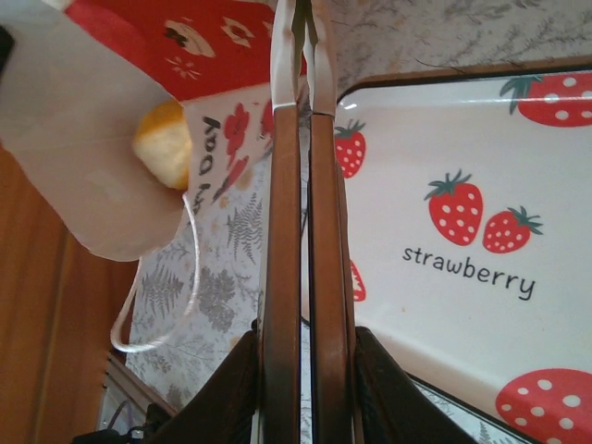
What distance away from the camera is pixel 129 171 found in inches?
14.55

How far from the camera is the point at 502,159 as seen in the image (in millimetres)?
290

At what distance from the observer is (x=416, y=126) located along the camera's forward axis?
34.4 centimetres

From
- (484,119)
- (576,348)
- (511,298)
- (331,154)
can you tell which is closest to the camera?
(331,154)

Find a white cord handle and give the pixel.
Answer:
(195, 262)

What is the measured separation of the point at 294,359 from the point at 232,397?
1.9 cm

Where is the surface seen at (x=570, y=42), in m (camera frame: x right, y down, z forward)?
(0.207, -0.139, 0.270)

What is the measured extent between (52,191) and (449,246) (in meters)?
0.364

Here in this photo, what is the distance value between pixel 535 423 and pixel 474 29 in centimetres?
32.4

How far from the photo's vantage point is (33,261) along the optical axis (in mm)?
652

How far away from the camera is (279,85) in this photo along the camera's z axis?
105 millimetres

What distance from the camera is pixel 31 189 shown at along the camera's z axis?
63.9 cm

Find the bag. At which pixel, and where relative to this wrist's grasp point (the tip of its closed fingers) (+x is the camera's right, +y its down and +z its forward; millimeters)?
(83, 139), offset (-221, -121, 271)

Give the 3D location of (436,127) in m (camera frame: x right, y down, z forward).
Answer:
(0.128, -0.091, 0.331)

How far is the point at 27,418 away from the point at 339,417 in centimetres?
86.1

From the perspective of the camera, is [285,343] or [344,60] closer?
[285,343]

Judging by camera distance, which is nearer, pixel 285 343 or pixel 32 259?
pixel 285 343

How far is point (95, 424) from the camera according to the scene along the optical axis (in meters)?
0.775

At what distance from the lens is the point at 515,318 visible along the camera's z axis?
27.1 centimetres
